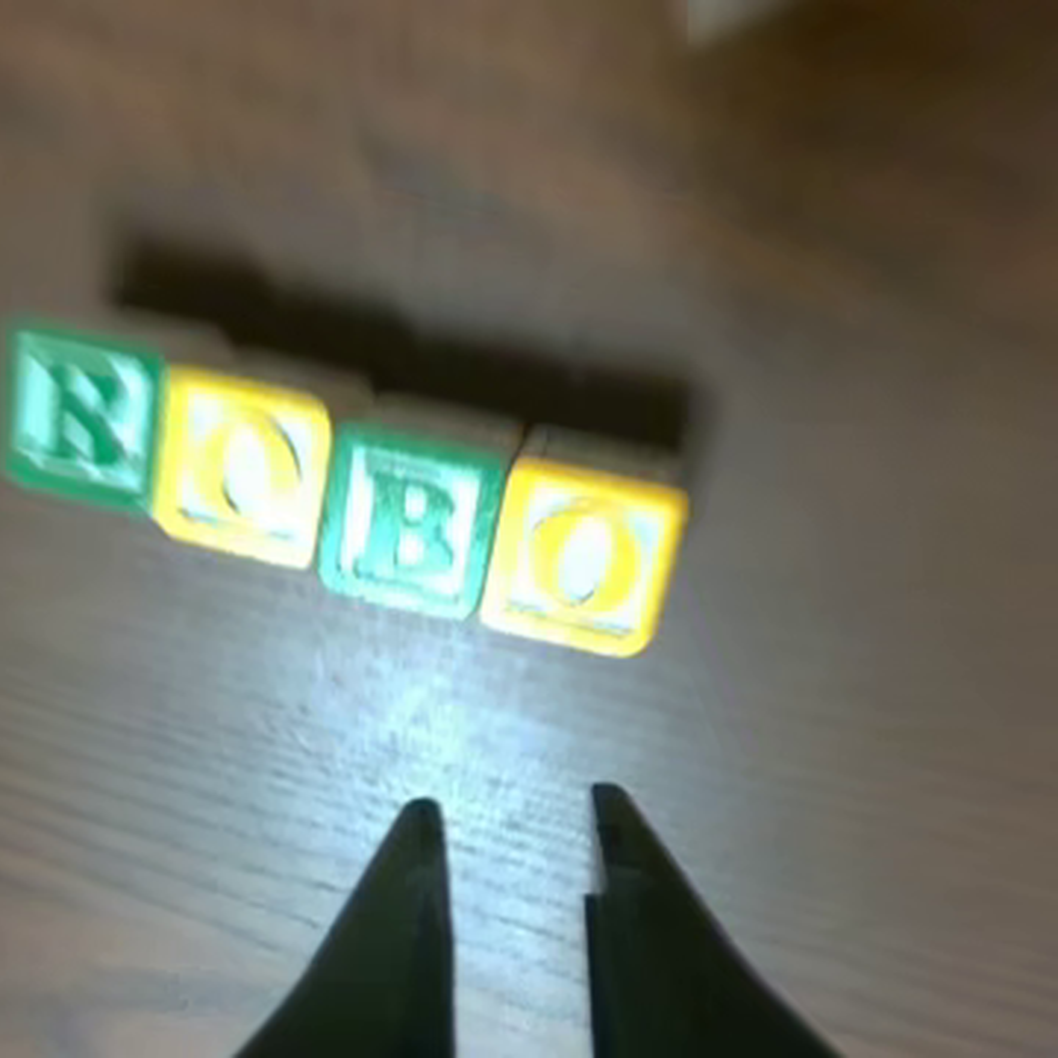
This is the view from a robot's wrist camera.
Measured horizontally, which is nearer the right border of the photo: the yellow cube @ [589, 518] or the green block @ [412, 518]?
the yellow cube

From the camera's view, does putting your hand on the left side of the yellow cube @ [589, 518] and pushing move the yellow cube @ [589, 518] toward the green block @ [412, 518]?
no

